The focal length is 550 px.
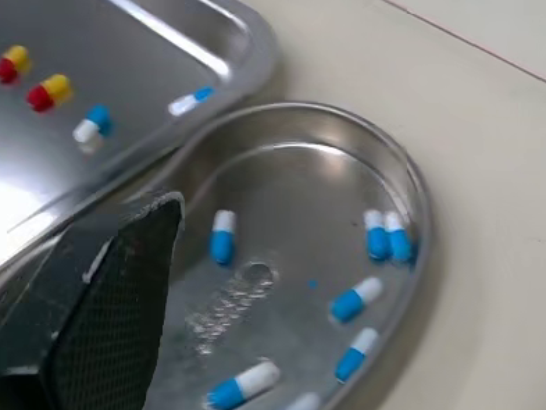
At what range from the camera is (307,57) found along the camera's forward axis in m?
0.279

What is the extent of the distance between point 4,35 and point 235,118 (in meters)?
0.176

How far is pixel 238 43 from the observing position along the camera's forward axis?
27.0 centimetres

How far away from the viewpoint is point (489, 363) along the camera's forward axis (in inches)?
6.92

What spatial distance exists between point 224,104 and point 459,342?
0.444 ft

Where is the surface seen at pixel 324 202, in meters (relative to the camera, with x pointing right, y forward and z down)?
(0.021, 0.224, -0.001)

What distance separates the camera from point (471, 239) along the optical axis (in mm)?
204

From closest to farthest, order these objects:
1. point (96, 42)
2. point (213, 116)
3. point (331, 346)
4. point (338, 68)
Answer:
point (331, 346) < point (213, 116) < point (338, 68) < point (96, 42)

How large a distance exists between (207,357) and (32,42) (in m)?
0.223

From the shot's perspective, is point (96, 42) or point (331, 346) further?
point (96, 42)

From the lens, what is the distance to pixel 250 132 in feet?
0.779

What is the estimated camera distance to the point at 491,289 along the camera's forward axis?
0.191 meters

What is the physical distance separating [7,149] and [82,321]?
227mm

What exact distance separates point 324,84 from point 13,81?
166mm

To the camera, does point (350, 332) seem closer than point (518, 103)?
Yes

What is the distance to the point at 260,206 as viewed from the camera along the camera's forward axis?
0.226 m

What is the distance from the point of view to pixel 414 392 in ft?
0.570

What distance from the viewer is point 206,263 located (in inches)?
8.42

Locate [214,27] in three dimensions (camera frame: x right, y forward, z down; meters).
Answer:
(-0.031, 0.283, -0.094)

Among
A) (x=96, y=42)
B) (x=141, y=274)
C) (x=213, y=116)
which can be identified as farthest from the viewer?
(x=96, y=42)

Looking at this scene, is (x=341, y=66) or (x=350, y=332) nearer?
(x=350, y=332)

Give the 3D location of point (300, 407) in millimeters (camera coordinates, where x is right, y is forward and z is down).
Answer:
(9, 173, 63)

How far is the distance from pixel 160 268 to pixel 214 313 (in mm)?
115
